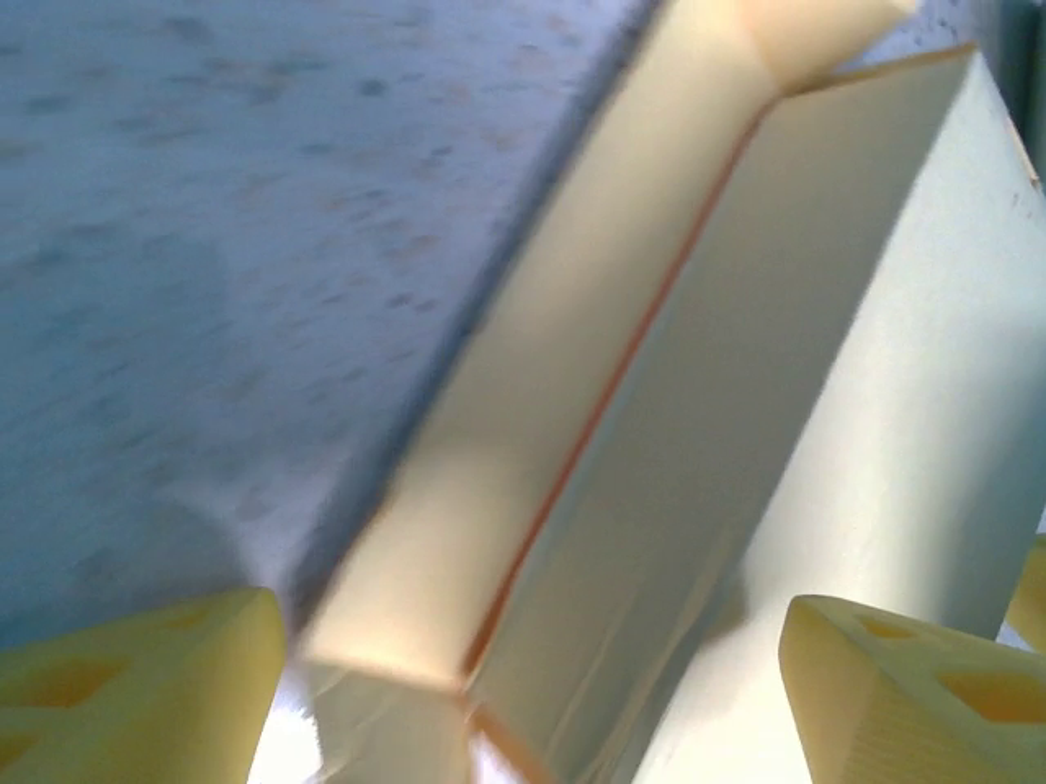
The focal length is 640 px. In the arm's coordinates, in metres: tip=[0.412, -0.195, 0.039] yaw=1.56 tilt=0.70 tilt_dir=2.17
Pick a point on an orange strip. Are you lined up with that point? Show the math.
Orange strip: pixel (478, 649)
Where the gripper would land if lowered vertically: (448, 567)
Offset right in the picture ≈ 0.006 m
Offset up in the picture ≈ -0.018 m
Picture right, in the arm's axes = (cos(yaw), sin(yaw)) = (cos(1.56), sin(1.56)) = (0.011, 1.000)
Picture up, in the arm's axes = (-sin(yaw), cos(yaw)) = (-1.000, 0.011)
Move = offset right × picture right + offset up × picture up = 0.006 × (0.011, 1.000) + (-0.018) × (-1.000, 0.011) = (0.018, 0.006) m
New position = tip + move = (0.412, -0.195) + (0.018, 0.006) = (0.430, -0.189) m
Distance to move = √(0.018² + 0.006²) = 0.019 m
Lined up (within 0.02 m)? 0.019 < 0.02, so yes
